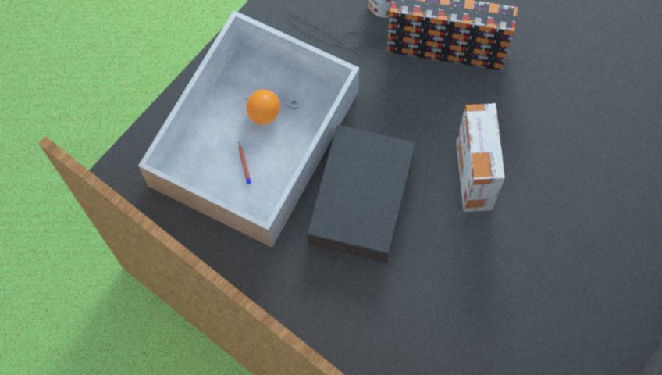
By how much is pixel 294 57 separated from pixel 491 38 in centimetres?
42.5

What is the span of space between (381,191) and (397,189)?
34mm

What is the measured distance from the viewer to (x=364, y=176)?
2.276 meters

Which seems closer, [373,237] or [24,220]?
[373,237]

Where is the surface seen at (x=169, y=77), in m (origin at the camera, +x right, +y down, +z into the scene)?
(-0.461, -0.312, 3.137)

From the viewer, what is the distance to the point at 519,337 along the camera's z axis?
7.323 feet

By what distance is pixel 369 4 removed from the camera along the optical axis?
247.2 cm

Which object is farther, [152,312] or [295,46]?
[152,312]

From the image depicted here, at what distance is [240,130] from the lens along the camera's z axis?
7.843ft

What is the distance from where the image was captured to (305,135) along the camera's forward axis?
238.5 cm

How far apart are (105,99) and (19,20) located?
0.368m

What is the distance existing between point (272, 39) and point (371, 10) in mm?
257

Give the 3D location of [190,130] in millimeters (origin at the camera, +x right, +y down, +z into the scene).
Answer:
(-305, -124, 2392)

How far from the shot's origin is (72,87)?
3130mm

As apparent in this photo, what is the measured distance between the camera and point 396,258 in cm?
229.1

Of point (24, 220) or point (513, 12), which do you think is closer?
point (513, 12)

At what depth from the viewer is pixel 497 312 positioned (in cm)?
225.1
